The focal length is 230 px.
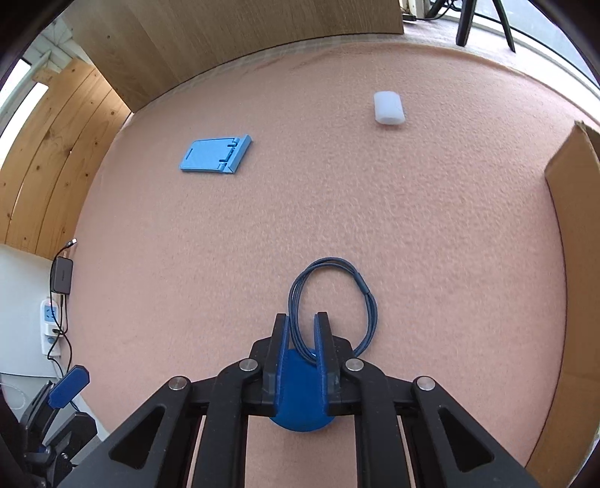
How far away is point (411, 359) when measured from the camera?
111 millimetres

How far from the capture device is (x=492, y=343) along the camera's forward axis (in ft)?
0.314

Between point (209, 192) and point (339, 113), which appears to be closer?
point (339, 113)

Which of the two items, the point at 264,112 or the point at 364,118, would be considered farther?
the point at 264,112

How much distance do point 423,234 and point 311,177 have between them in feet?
0.278

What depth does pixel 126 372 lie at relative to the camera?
17.8 cm

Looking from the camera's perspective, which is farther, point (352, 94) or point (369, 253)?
point (352, 94)

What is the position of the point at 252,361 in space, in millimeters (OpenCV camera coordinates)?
(-18, 38, 79)

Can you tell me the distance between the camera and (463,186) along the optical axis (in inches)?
4.79

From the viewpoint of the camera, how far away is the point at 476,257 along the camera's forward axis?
0.111 m

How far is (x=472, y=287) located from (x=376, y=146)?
115 millimetres

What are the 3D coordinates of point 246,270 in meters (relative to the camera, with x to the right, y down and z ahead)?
(-0.037, 0.007, 0.155)

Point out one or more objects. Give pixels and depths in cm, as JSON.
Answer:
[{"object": "blue round case", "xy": [300, 398], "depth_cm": 10.2}]

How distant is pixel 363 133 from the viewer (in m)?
0.153

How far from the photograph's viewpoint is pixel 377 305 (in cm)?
12.5

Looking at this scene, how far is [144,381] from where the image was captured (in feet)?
0.545

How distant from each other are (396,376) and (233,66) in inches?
16.64

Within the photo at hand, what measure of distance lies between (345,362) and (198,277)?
0.435ft
